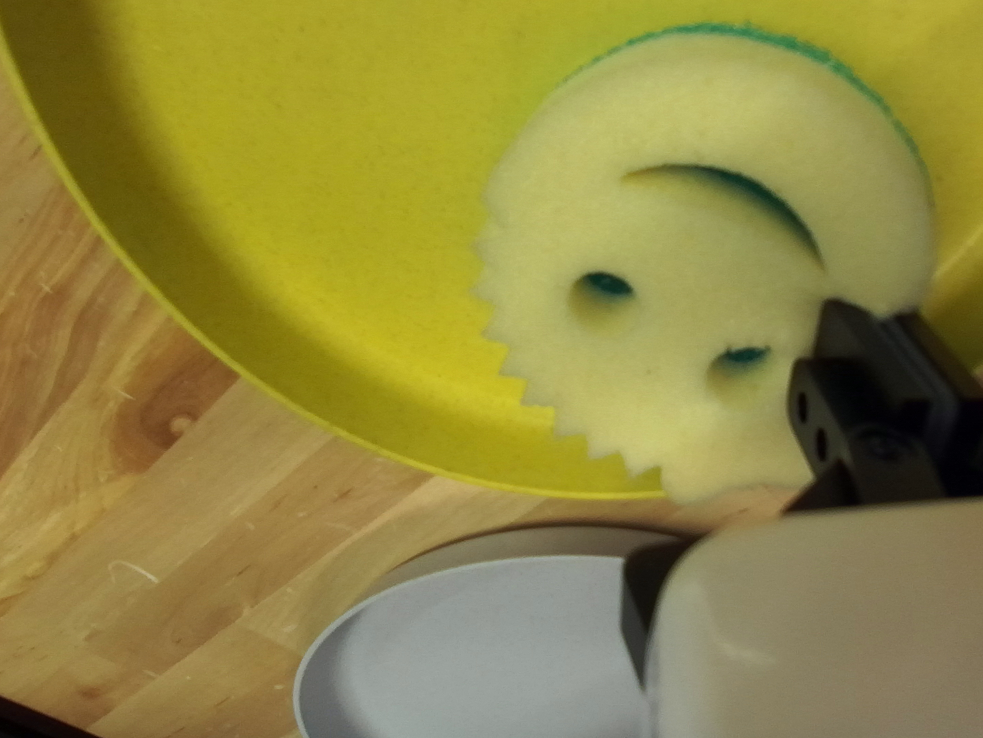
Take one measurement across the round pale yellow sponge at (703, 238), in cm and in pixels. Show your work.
True size ≈ 9.4 cm
Opposite edges: (583, 435), (814, 58)
Apparent size = √((814 − 583)² + (435 − 58)²) = 442 px
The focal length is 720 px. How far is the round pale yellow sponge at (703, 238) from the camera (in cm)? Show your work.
Distance = focal length × true size / apparent size = 720 × 9.4 / 442 = 15.3 cm
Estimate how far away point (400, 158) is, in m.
0.183
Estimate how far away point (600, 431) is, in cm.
17.5
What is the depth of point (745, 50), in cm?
12.7
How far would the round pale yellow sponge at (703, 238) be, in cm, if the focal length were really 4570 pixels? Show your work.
Distance = focal length × true size / apparent size = 4570 × 9.4 / 442 = 97.2 cm
